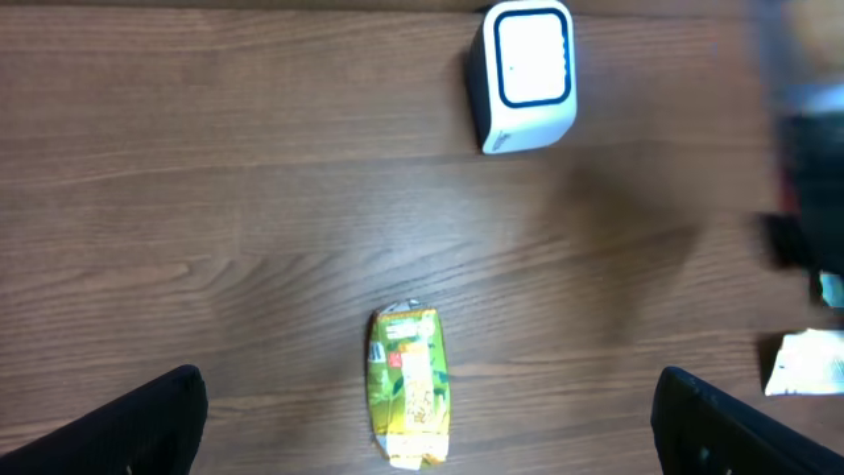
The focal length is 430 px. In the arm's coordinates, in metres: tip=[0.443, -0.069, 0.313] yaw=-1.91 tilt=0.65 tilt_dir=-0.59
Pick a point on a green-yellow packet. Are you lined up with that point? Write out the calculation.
Green-yellow packet: at (410, 387)
Spot straight below the gripper: (360, 330)
Gap right in the picture ≈ 0.043 m
Gap up in the picture ≈ -0.046 m
Picture right, in the arm's axes = (cos(yaw), sin(yaw)) = (cos(-1.91), sin(-1.91)) = (-0.333, -0.943)
Picture up, in the arm's axes = (-sin(yaw), cos(yaw)) = (0.943, -0.333)
Move = gap right × picture right + gap up × picture up = 0.043 × (-0.333, -0.943) + (-0.046) × (0.943, -0.333) = (-0.058, -0.025) m
Goal = tip + move = (0.443, -0.069) + (-0.058, -0.025) = (0.385, -0.094) m
Length of the move = √((-0.058)² + (-0.025)²) = 0.063 m
Lined up (within 0.02 m)? 0.063 ≥ 0.02, so no
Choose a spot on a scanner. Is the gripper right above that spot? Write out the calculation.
Scanner: at (529, 73)
Spot straight below the gripper: (360, 330)
Gap right in the picture ≈ 0.141 m
Gap up in the picture ≈ 0.234 m
Picture right, in the arm's axes = (cos(yaw), sin(yaw)) = (cos(-1.91), sin(-1.91)) = (-0.333, -0.943)
Picture up, in the arm's axes = (-sin(yaw), cos(yaw)) = (0.943, -0.333)
Move = gap right × picture right + gap up × picture up = 0.141 × (-0.333, -0.943) + 0.234 × (0.943, -0.333) = (0.174, -0.211) m
Goal = tip + move = (0.443, -0.069) + (0.174, -0.211) = (0.617, -0.280) m
Length of the move = √(0.174² + (-0.211)²) = 0.273 m
Lined up (within 0.02 m)? 0.273 ≥ 0.02, so no
